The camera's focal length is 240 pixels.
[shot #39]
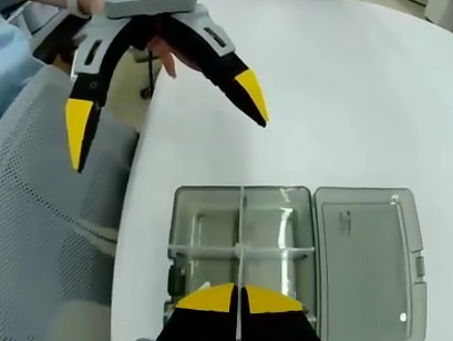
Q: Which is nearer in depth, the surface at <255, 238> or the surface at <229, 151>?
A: Depth-wise, of the surface at <255, 238> and the surface at <229, 151>, the nearer is the surface at <255, 238>.
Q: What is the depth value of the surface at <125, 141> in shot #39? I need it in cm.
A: The z-distance from the camera to the surface at <125, 141> in shot #39 is 29.3 cm.
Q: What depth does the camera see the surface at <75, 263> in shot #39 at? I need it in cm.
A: The depth at the surface at <75, 263> in shot #39 is 21.2 cm.
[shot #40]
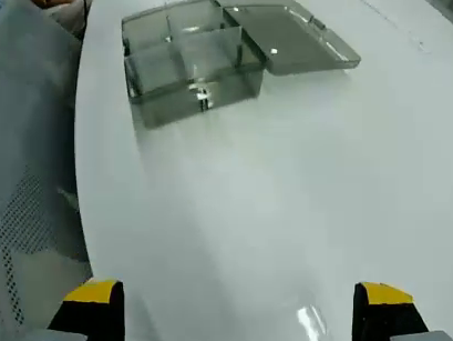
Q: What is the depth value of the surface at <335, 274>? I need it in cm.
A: The surface at <335, 274> has a depth from the camera of 15.8 cm.
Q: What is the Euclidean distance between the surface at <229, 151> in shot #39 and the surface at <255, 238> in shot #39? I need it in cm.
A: Between the surface at <229, 151> in shot #39 and the surface at <255, 238> in shot #39, the distance is 10.6 cm.
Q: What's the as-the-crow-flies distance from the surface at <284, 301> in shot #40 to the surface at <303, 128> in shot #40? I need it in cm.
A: The distance of the surface at <284, 301> in shot #40 from the surface at <303, 128> in shot #40 is about 15.6 cm.
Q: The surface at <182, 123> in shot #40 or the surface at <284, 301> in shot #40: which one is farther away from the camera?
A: Between the surface at <182, 123> in shot #40 and the surface at <284, 301> in shot #40, the more distant from the lens is the surface at <182, 123> in shot #40.
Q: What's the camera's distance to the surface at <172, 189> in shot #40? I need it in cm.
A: Looking through the camera, the surface at <172, 189> in shot #40 is about 19.3 cm away.
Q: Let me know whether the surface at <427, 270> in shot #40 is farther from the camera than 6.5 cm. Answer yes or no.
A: yes
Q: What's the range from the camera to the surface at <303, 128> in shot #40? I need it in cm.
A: The depth of the surface at <303, 128> in shot #40 is 21.6 cm.
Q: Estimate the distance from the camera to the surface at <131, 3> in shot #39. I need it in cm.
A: The distance from the camera to the surface at <131, 3> in shot #39 is 14.1 cm.
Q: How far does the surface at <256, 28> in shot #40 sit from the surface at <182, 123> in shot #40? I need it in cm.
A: The surface at <182, 123> in shot #40 and the surface at <256, 28> in shot #40 are 15.2 cm apart.
